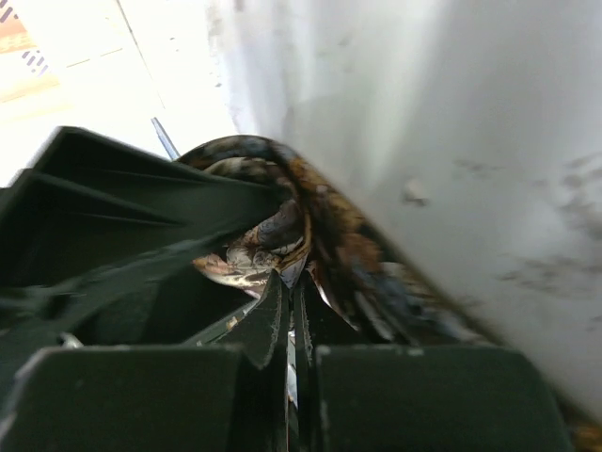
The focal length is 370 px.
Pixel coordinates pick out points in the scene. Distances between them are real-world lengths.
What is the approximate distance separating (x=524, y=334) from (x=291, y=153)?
9.1 cm

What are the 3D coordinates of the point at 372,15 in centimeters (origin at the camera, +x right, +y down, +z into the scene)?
(1.3, -3.8, 6.6)

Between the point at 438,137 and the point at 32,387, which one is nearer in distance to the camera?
the point at 32,387

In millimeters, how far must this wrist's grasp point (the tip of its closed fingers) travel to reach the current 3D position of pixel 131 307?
84

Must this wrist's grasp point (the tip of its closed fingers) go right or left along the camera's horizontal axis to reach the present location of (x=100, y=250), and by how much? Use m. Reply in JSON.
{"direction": "left", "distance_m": 0.060}

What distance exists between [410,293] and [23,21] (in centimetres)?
43.3

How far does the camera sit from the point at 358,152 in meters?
0.094

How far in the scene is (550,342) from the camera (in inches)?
2.58

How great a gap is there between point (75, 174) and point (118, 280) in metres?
0.046

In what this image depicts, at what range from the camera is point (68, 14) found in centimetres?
35.6

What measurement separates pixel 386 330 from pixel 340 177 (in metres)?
0.046

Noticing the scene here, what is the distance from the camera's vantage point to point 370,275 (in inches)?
4.06

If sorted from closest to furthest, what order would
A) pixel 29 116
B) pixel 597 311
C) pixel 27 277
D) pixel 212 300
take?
pixel 597 311 < pixel 27 277 < pixel 212 300 < pixel 29 116

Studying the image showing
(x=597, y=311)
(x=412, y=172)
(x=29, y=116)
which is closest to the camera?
(x=597, y=311)

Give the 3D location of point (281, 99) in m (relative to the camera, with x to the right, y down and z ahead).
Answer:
(-0.006, -0.042, 0.121)

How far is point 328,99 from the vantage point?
0.094 metres

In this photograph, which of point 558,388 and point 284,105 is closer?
point 558,388

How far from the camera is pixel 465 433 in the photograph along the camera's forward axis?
0.030m

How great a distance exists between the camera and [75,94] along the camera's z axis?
395 mm

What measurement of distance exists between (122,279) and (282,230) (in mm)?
53

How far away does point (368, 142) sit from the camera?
88 millimetres

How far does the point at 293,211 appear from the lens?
0.129m

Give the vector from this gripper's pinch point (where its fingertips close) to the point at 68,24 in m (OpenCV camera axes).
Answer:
(-0.227, -0.220, 0.211)

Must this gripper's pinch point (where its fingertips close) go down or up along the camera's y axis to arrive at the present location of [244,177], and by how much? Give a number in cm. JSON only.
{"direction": "up", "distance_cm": 4.0}

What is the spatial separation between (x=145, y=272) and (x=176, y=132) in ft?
1.246

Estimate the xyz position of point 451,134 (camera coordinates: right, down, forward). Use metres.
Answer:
(0.026, -0.016, 0.063)

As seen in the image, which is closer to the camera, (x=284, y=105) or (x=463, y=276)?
(x=463, y=276)
